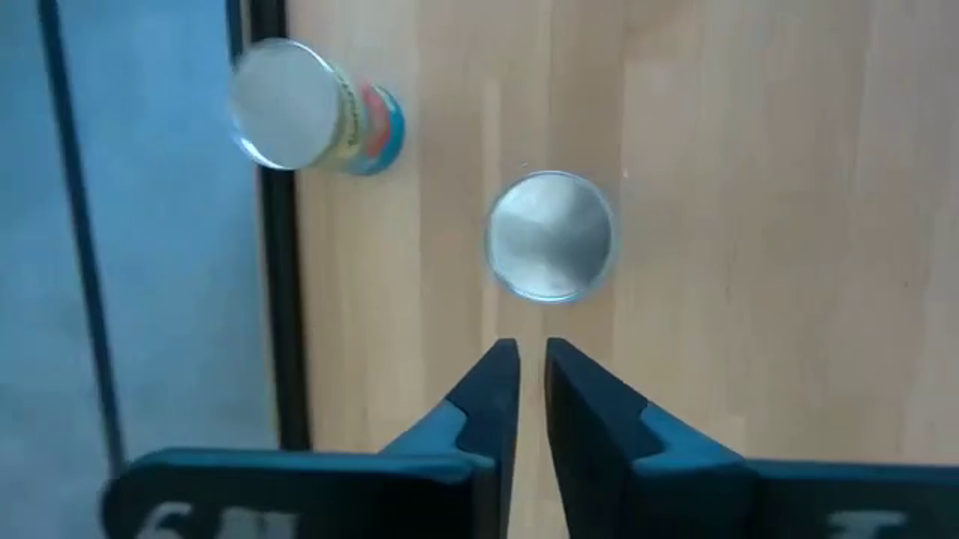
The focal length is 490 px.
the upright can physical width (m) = 0.065
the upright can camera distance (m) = 0.245
